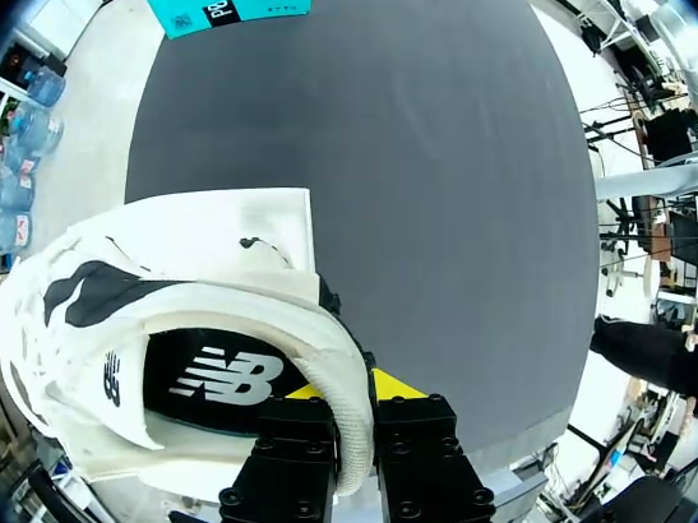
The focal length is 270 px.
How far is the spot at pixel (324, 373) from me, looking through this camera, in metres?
0.084 m.
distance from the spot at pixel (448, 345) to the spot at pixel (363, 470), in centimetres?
36.2 cm.
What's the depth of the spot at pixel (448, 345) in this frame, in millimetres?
399 mm.
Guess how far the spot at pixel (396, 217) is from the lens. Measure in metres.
0.376 m.
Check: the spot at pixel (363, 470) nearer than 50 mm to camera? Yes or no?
No.
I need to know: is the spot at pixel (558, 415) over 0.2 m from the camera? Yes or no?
Yes.
